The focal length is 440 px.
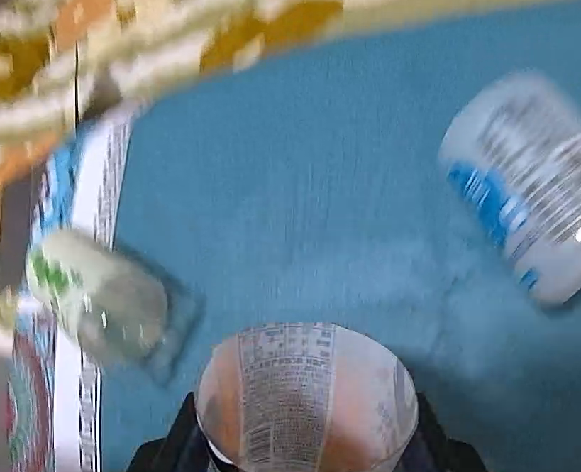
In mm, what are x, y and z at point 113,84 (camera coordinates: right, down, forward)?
(-324, -287, 728)

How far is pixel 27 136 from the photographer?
84.4cm

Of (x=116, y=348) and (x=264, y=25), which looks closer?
(x=116, y=348)

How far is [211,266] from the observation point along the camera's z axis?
25.5 centimetres

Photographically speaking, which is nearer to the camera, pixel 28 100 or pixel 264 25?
pixel 264 25

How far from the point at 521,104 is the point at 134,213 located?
0.843ft

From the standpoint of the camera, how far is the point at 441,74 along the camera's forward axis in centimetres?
22.5

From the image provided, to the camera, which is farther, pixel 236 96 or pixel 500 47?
pixel 236 96

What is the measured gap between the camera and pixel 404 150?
0.725 feet

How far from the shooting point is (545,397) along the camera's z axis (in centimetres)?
15.3

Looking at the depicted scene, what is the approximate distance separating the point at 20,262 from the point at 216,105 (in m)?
0.573

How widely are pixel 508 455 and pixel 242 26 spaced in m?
0.639

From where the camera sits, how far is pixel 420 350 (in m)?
0.185

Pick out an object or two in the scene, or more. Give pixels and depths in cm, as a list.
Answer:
- blue-and-white cup [550, 194]: 12.5 cm
- teal tablecloth [338, 209]: 22.7 cm

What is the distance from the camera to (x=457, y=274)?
0.188m

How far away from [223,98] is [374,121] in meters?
0.119

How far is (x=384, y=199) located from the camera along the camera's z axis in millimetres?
217

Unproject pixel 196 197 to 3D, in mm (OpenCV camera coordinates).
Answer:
(-61, -25, 278)
